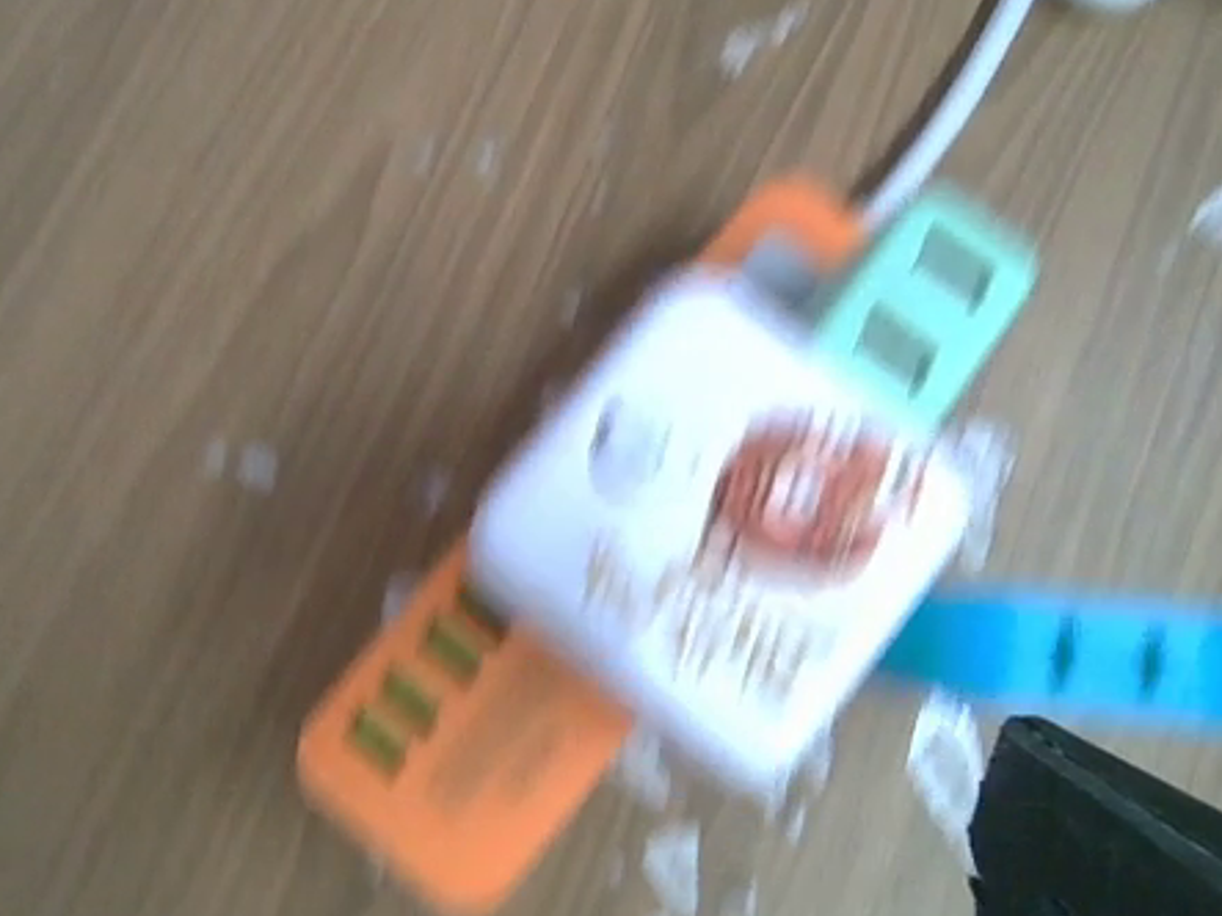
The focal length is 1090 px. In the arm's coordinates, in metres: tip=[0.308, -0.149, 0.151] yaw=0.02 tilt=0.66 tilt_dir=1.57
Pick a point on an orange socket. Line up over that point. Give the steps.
Orange socket: pixel (412, 740)
Spot straight below the gripper: (464, 716)
Error right in the image ≈ -0.009 m
Error up in the image ≈ -0.005 m
Image right, in the arm's axes = (cos(yaw), sin(yaw)) = (cos(0.02), sin(0.02)) = (1.000, 0.020)
Image up, in the arm's axes = (-sin(yaw), cos(yaw)) = (-0.020, 1.000)
Move = error right × image right + error up × image up = -0.009 × (1.000, 0.020) + (-0.005) × (-0.020, 1.000) = (-0.009, -0.005) m
New position = tip + move = (0.308, -0.149) + (-0.009, -0.005) = (0.299, -0.154) m
Distance to move = √((-0.009)² + (-0.005)²) = 0.010 m
Lined up before moving (within 0.02 m)? 0.010 < 0.02, so yes
